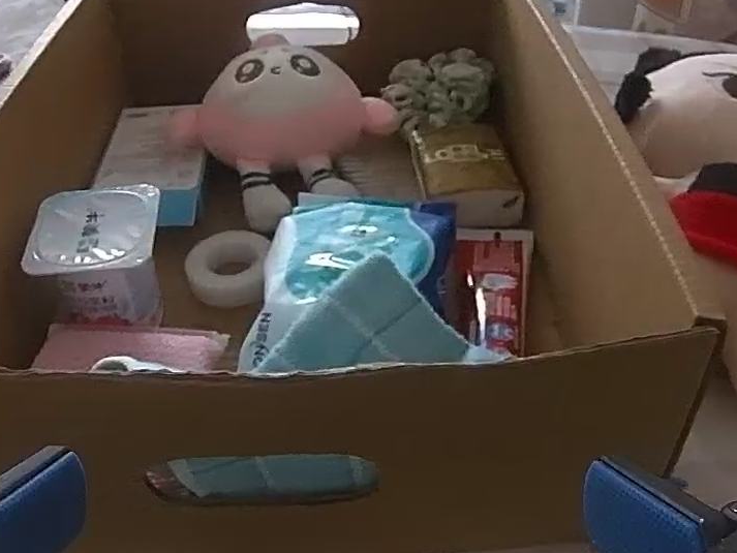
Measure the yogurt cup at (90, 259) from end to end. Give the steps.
Real size ~ 6.5 cm
Endpoints: (89, 189), (91, 324)
Apparent size = sqrt((91 - 89)**2 + (324 - 189)**2) = 135 px
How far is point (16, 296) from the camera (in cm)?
33.7
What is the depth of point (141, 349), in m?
0.332
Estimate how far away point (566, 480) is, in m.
0.243
